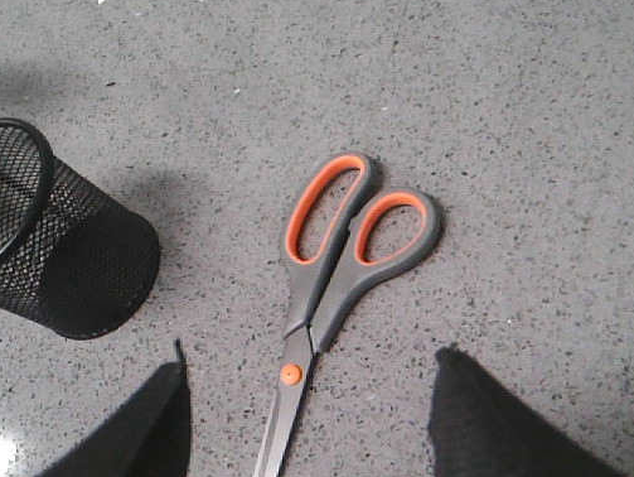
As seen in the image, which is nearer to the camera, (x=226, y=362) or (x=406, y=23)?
(x=226, y=362)

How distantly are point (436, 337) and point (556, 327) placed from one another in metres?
0.051

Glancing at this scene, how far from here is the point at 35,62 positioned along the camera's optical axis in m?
0.478

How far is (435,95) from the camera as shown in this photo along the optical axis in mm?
341

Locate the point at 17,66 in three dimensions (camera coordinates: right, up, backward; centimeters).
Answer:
(-23.4, 13.4, -48.5)

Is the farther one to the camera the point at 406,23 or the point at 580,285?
the point at 406,23

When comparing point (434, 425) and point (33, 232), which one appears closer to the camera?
point (434, 425)

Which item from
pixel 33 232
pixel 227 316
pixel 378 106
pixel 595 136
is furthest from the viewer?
pixel 378 106

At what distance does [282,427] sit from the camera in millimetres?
285

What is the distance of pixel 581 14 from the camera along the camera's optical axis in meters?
0.331

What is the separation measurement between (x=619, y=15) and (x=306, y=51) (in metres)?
0.176

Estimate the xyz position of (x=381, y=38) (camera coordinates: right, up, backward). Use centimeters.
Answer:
(3.9, 12.0, -37.2)

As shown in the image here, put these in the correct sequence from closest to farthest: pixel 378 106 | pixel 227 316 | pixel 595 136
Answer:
pixel 595 136, pixel 227 316, pixel 378 106

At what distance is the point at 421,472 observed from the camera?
0.860 ft

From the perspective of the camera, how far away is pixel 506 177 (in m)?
0.306

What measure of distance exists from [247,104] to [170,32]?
0.339ft

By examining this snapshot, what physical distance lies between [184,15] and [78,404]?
0.896ft

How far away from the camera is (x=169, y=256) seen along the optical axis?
0.355m

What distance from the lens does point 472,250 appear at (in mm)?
295

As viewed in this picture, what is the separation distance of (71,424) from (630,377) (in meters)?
0.271

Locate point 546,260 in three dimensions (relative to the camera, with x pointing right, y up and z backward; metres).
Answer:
(0.104, -0.010, -0.281)

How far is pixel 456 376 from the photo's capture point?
0.332 feet

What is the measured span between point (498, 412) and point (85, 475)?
0.056 metres
